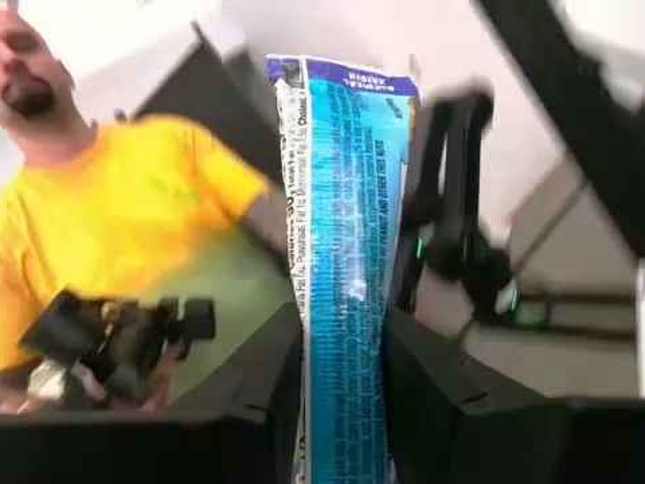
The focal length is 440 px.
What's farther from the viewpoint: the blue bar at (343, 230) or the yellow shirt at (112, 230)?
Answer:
the yellow shirt
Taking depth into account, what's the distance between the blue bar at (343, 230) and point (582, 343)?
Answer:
54.3 cm
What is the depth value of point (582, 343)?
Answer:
53.2 cm
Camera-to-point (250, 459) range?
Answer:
4.6 cm
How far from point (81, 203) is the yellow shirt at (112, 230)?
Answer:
6.9 cm
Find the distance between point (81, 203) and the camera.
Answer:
66.3 cm
